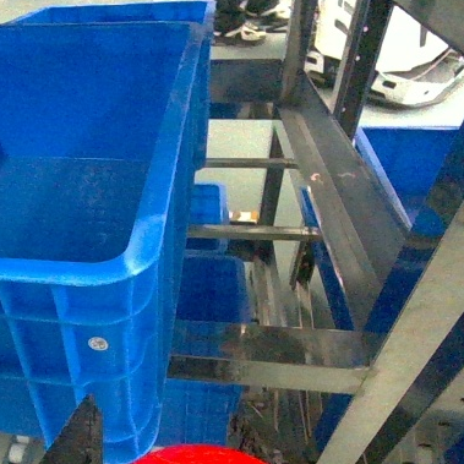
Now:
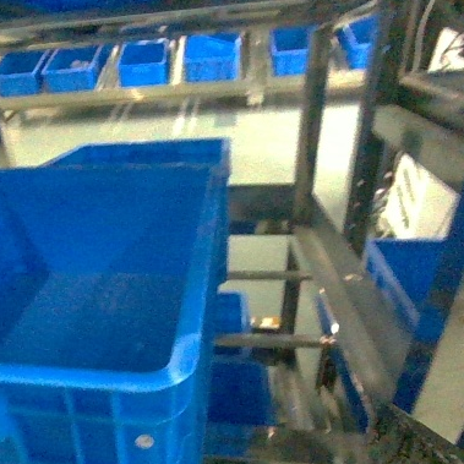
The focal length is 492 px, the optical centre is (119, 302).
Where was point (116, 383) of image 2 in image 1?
[58, 275]
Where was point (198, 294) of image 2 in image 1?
[166, 173]
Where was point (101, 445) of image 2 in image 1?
[47, 348]
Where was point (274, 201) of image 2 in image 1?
[260, 80]
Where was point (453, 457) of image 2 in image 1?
on the gripper
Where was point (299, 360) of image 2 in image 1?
[276, 254]
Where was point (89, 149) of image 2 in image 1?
[53, 12]
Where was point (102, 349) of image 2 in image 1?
[63, 241]
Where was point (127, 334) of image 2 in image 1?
[92, 225]
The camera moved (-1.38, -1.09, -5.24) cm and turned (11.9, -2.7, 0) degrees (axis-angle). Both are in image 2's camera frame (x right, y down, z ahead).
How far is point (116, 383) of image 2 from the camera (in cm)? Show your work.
Match in image 1: (58, 275)
Lens distortion: small
With the camera's turn undone = (58, 275) rotated by (-11.9, 2.7, 0) degrees = (81, 378)
Parallax in x = 81 - 116 = -35 px
Pixels from centre = 81 - 119 = -38 px
Depth = (focal length * move right - pixels from centre * move ahead) / parallax = (492 * (-1.38) - (-38) * (-5.24)) / (-35) = (-678.96 - 199.12) / (-35) = -878.08 / (-35) = 25.1 cm
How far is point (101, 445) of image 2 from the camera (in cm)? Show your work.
Match in image 1: (47, 348)
Lens distortion: small
With the camera's turn undone = (47, 348) rotated by (-11.9, 2.7, 0) degrees = (68, 454)
Parallax in x = 68 - 101 = -33 px
Pixels from centre = 68 - 119 = -51 px
Depth = (focal length * move right - pixels from centre * move ahead) / parallax = (492 * (-1.38) - (-51) * (-5.24)) / (-33) = (-678.96 - 267.24) / (-33) = -946.2 / (-33) = 28.7 cm
